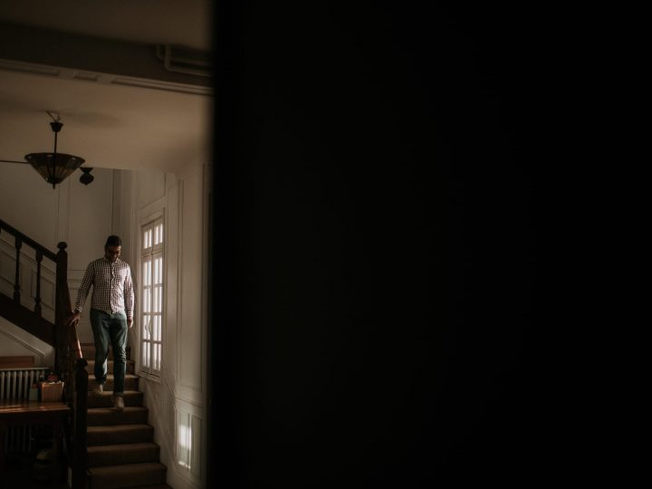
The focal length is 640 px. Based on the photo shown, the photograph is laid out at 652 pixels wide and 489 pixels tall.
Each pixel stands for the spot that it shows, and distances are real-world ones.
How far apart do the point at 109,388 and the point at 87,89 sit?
173 inches

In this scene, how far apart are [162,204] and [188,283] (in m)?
1.48

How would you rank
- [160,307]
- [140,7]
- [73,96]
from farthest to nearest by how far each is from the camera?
[160,307] > [73,96] > [140,7]

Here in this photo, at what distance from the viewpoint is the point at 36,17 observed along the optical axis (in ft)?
12.1

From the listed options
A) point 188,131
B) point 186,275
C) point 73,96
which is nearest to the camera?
point 73,96

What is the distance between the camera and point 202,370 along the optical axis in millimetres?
5668

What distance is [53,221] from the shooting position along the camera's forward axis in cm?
896

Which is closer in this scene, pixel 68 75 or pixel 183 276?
pixel 68 75

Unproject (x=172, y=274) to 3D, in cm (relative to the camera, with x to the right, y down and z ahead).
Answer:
(-161, 32, 661)

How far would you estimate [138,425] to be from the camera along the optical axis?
23.5ft

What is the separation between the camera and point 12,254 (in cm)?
842

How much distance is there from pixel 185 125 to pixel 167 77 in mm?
947

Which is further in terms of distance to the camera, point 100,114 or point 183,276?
point 183,276

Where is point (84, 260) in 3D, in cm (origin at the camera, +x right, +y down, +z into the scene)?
(-348, 23, 906)

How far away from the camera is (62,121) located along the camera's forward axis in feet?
16.4

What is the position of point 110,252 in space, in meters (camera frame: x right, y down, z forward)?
(-2.17, 0.08, 6.35)

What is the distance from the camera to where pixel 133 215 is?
8535mm

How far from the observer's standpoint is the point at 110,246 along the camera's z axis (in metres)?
6.28

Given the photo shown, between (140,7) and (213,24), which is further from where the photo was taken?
(140,7)

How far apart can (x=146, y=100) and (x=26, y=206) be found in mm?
5268

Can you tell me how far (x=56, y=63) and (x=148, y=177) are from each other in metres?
4.02

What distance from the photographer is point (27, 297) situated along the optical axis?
28.2 ft

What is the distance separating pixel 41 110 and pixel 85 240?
4706 mm
